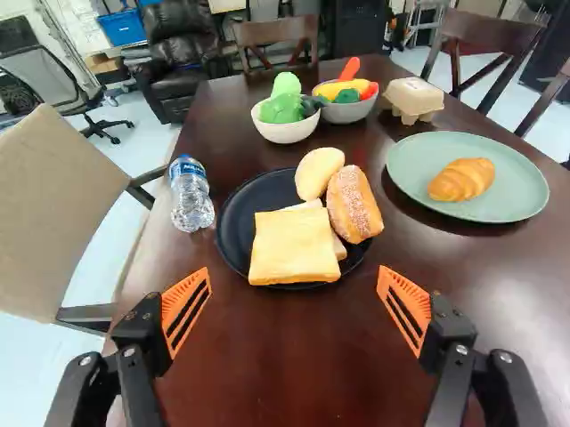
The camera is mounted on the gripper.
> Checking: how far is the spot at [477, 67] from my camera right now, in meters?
2.852 meters
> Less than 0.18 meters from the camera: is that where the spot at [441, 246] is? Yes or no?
no
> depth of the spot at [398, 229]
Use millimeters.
326 millimeters
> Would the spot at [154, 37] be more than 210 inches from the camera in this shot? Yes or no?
no
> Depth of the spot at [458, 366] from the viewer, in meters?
0.094 meters
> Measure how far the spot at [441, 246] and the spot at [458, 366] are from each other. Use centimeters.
25.0 centimeters
